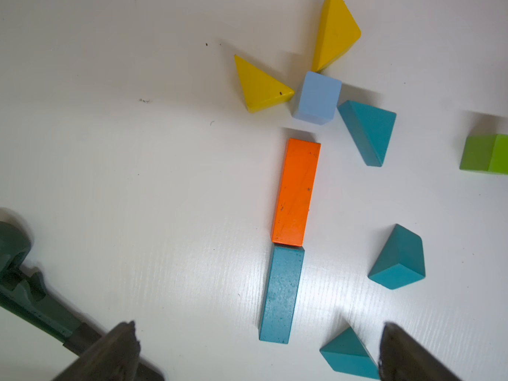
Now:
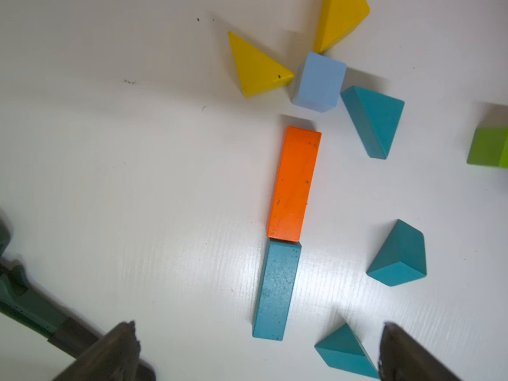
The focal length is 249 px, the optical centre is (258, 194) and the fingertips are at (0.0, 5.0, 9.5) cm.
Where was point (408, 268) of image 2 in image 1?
[407, 270]
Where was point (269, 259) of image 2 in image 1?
[274, 264]
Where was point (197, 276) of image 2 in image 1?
[205, 281]
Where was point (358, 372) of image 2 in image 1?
[361, 374]
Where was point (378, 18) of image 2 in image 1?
[371, 39]
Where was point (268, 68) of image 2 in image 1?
[270, 86]
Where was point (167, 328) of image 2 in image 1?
[176, 332]
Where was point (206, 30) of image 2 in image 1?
[213, 53]
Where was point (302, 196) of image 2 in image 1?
[303, 202]
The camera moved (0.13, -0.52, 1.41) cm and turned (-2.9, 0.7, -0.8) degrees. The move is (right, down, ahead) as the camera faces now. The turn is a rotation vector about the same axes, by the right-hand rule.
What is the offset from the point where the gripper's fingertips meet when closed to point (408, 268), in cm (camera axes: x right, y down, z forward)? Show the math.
Match in image 1: (407, 270)
Lens distortion: small
Without the rotation = (407, 270) rotated by (2.9, -0.7, 0.8) degrees = (400, 258)
Disparity in y = 258 - 268 = -10 px
Pixels from centre = 258 - 194 = 64 px
Depth = (focal length * move down - pixels from centre * move ahead) / disparity = (249 * (-0.52) - 64 * 1.41) / (-10) = (-129.48 - 90.24) / (-10) = -219.72 / (-10) = 22.0 cm
Right of the camera ~ 13.4 cm
Down from the camera ~ 6.1 cm
Offset = (right, down, depth) - fingertips = (13.4, 6.1, 22.0) - (0.0, 5.0, 9.5) = (13.4, 1.1, 12.5) cm
Between the fingers? no
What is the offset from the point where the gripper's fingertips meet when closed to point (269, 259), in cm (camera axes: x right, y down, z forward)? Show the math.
Match in image 1: (274, 264)
Lens distortion: small
Without the rotation = (274, 264) rotated by (2.9, -0.7, 0.8) degrees = (270, 251)
Disparity in y = 251 - 259 = -8 px, too small to triangulate
Depth ~ 21.9 cm
Right of the camera ~ 1.0 cm
Down from the camera ~ 5.3 cm
Offset = (right, down, depth) - fingertips = (1.0, 5.3, 21.9) - (0.0, 5.0, 9.5) = (1.0, 0.3, 12.4) cm
Between the fingers? no
